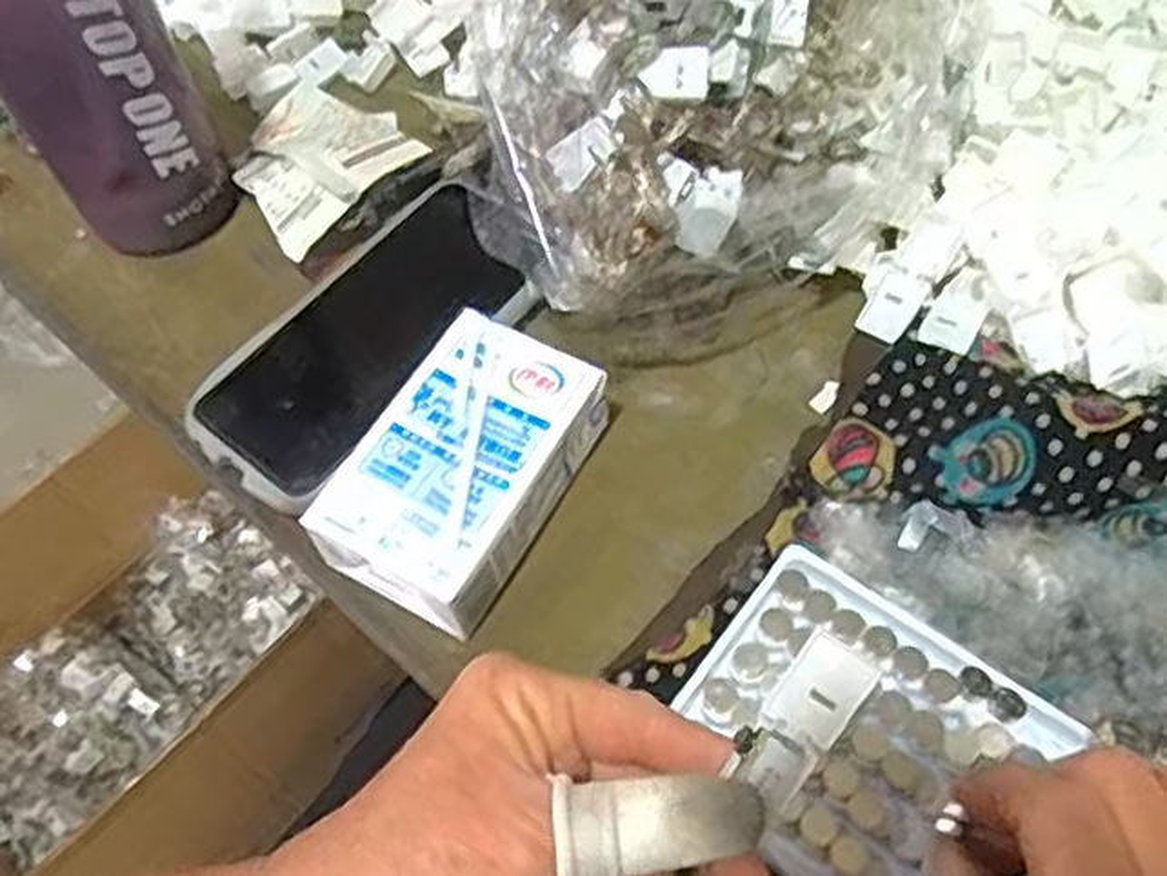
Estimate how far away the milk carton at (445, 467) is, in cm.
38.2
